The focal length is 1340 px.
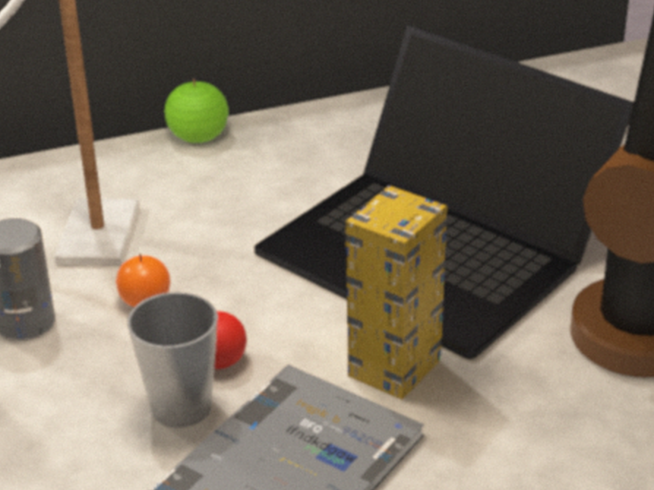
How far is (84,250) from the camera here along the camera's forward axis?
62.10 inches

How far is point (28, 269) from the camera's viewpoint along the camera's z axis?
1.415m

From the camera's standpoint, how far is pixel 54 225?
164.8cm

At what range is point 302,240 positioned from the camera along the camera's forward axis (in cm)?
159.3

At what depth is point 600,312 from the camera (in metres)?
1.432

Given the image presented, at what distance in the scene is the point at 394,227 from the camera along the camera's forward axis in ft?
4.207

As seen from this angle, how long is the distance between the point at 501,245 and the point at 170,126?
1.598ft

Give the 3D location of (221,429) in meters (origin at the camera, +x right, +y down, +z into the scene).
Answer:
(-0.104, 0.181, 1.322)

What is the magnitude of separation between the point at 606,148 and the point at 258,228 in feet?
1.403

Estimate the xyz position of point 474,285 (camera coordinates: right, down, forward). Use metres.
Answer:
(0.167, 0.046, 1.511)

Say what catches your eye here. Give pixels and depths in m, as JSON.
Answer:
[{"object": "box", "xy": [395, 290], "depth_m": 1.300}, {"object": "can", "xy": [18, 278], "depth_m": 1.415}, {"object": "cup", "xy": [176, 367], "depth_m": 1.290}]

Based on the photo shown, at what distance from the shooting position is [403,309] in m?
1.307

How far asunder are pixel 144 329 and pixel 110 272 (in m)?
0.243

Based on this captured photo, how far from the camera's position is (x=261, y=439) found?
130.9 centimetres
